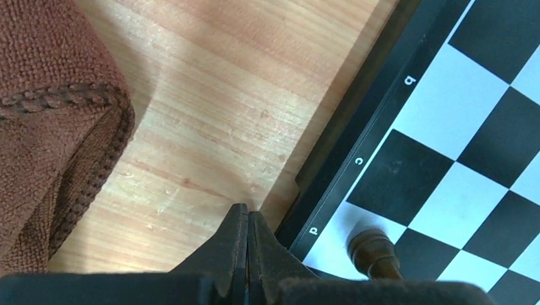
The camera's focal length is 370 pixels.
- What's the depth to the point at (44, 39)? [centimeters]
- Looks like 8.4 cm.
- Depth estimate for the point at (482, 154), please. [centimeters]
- 14.3 cm from the camera.
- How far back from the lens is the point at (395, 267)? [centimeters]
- The point at (395, 267) sits about 13.7 cm away.
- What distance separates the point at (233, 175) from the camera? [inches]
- About 5.6 in from the camera.
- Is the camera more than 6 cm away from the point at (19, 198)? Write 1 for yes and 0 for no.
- 1
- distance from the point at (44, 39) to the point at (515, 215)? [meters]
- Just about 0.183 m.
